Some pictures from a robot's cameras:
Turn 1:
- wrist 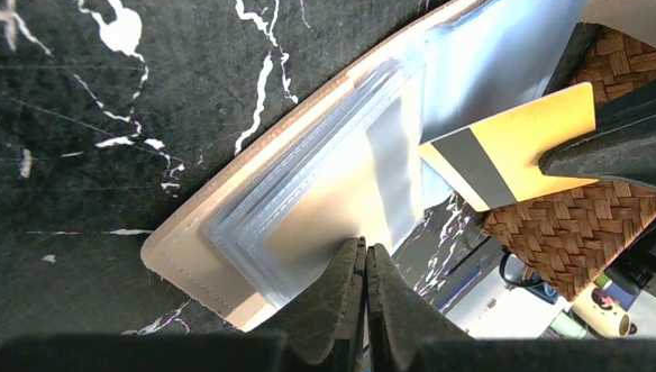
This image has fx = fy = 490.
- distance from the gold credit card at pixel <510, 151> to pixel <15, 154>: 14.0 centimetres
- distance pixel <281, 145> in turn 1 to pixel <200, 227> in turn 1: 2.4 centimetres
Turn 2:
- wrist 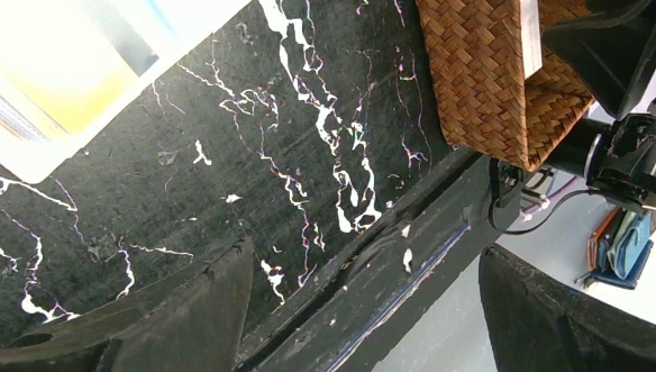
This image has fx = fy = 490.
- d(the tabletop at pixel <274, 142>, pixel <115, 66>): 10.0 centimetres
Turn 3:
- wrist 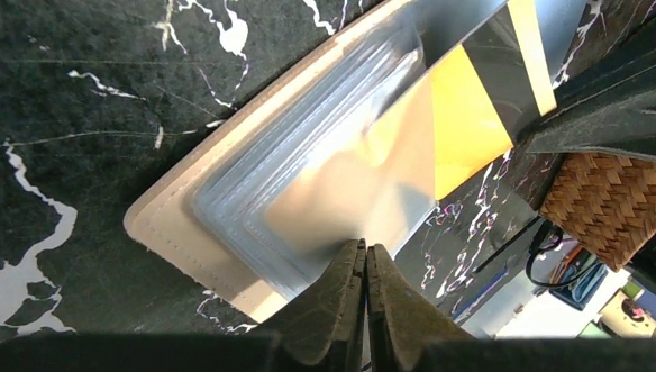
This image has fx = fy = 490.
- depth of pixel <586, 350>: 3.2 centimetres
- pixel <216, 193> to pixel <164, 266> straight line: 3.0 centimetres
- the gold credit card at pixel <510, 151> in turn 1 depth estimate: 16.2 centimetres
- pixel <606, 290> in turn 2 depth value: 95.7 centimetres
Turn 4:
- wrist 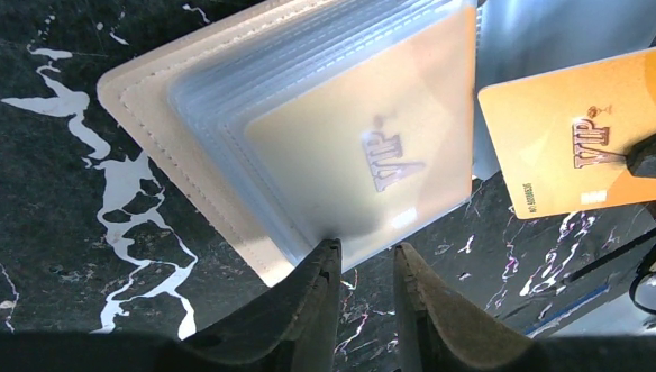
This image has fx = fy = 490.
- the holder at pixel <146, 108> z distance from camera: 9.9 centimetres
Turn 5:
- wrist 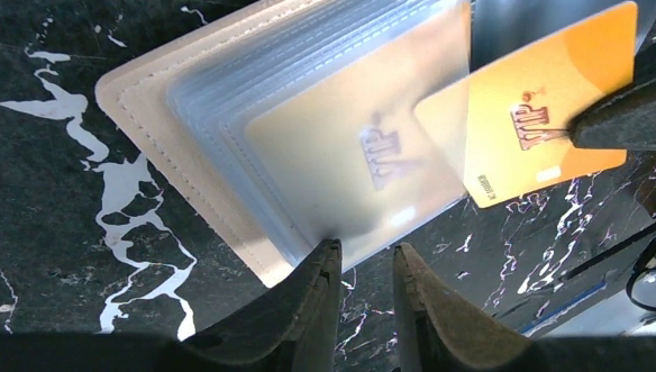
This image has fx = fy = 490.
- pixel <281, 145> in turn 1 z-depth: 10.5 centimetres
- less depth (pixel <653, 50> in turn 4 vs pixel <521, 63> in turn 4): pixel <653, 50> in turn 4
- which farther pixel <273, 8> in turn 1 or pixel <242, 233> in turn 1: pixel <242, 233> in turn 1
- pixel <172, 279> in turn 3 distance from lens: 12.5 centimetres
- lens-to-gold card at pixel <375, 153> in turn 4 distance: 12.3 centimetres
